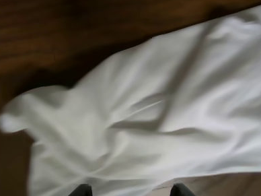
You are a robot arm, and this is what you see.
fingertips → the white T-shirt at pixel (x=184, y=110) - 13 cm.
